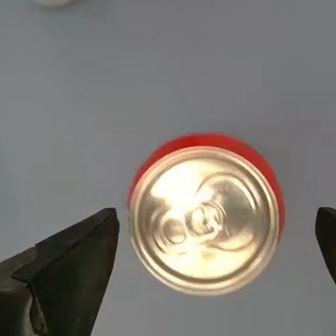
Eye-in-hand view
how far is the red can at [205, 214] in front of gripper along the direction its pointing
1.1 centimeters

